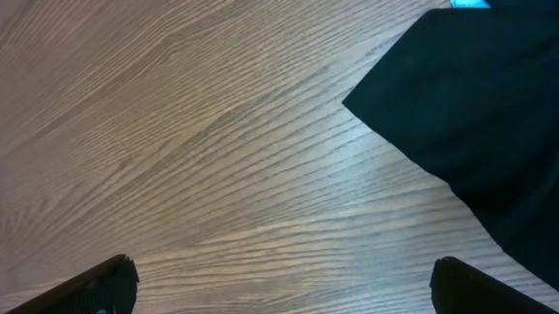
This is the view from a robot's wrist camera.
1. Quick one: depth of the surface at (125, 36)? In centimeters, please. Digits only.
36.3
2. How long would a straight line from the surface at (32, 130) to the surface at (304, 258) be? In centimeters, please. Digits only.
43.4
3. What distance is the surface at (106, 253) from the camera at? In centimeters, please. Digits only.
42.1
4. Is the surface at (304, 258) or the surface at (502, 82) the nearer one?
surface at (502, 82)
5. For this image, determine the depth of the surface at (533, 77). In centimeters, please. Digits only.
20.0
6. I want to know how far the surface at (32, 130) is from the camera. In centimeters, please. Digits only.
45.8
